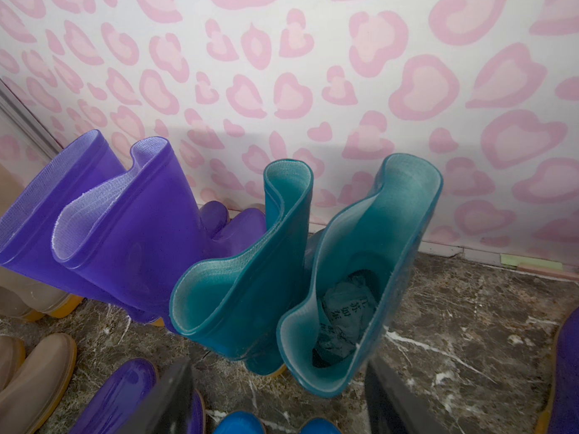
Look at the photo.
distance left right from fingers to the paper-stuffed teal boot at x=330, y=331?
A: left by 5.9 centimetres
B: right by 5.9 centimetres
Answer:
B
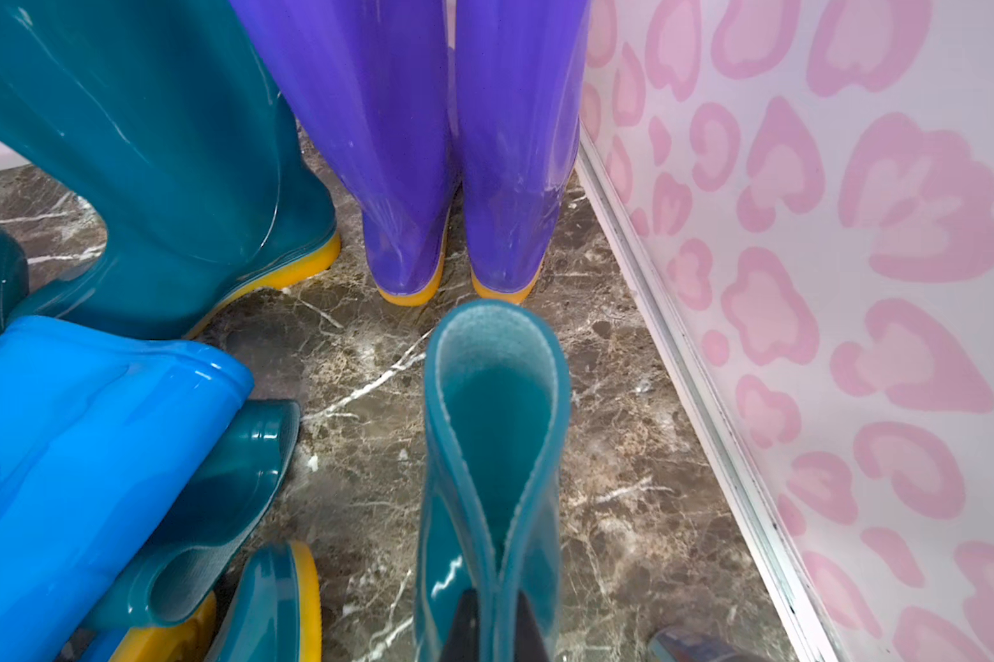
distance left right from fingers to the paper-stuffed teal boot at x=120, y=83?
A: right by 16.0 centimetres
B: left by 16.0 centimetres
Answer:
B
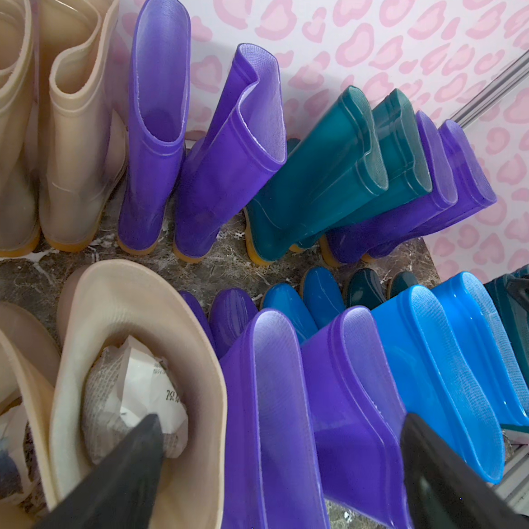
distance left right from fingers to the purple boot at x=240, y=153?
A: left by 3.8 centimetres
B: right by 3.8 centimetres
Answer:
A
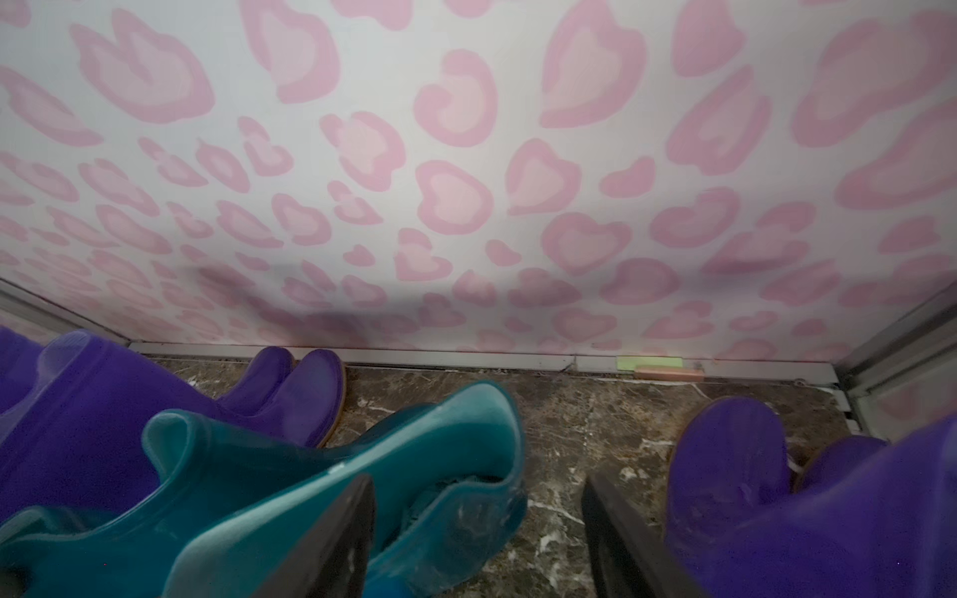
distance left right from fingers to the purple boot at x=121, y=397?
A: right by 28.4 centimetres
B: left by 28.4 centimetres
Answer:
B
